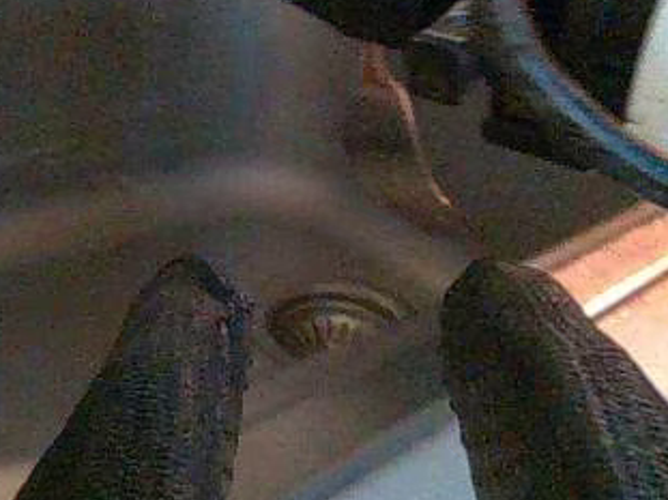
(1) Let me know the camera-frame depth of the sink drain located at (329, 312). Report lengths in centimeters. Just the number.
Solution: 54
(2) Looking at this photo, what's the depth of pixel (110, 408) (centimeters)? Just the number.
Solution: 7
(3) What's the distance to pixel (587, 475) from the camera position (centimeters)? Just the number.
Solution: 7
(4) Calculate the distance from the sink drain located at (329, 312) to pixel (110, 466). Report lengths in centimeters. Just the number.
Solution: 48
